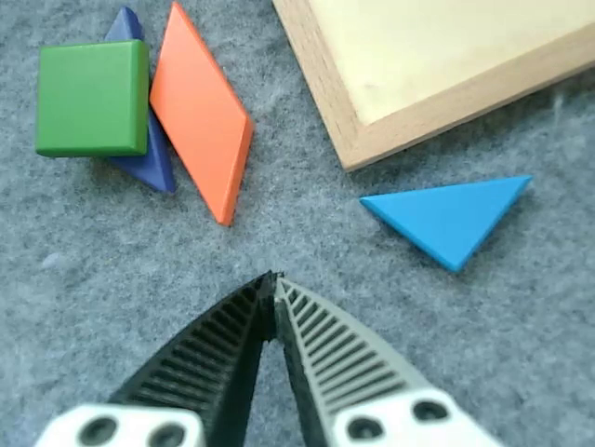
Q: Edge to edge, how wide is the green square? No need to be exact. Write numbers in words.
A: Three centimetres
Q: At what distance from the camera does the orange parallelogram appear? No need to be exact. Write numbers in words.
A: Thirteen centimetres
